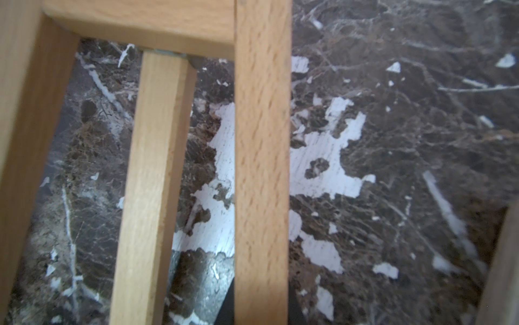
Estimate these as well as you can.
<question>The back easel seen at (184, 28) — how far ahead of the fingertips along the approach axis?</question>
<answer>Something like 2.0 cm.</answer>
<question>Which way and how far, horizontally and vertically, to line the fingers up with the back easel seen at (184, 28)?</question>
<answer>3.3 cm to the left and 9.9 cm up should do it.</answer>
